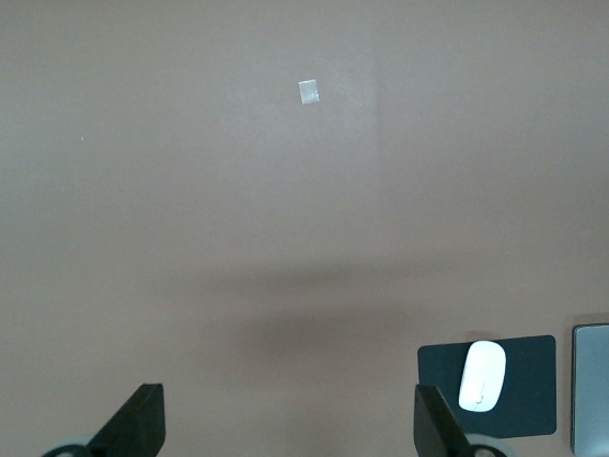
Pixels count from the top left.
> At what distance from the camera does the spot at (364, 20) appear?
It's 56.5 centimetres away.
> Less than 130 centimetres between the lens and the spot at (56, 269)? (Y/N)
Y
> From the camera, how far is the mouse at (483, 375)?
61.4 centimetres or so.
